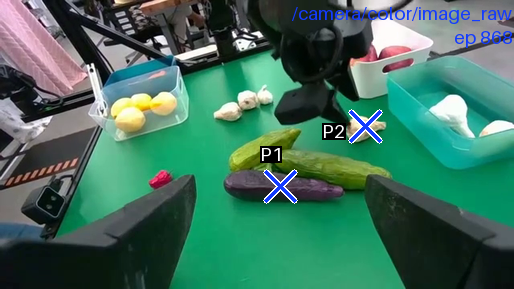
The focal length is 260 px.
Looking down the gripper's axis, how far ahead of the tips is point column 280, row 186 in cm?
23.0 cm
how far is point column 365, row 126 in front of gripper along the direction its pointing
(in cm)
31.7 cm
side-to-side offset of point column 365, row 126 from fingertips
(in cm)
Right: 16.3 cm
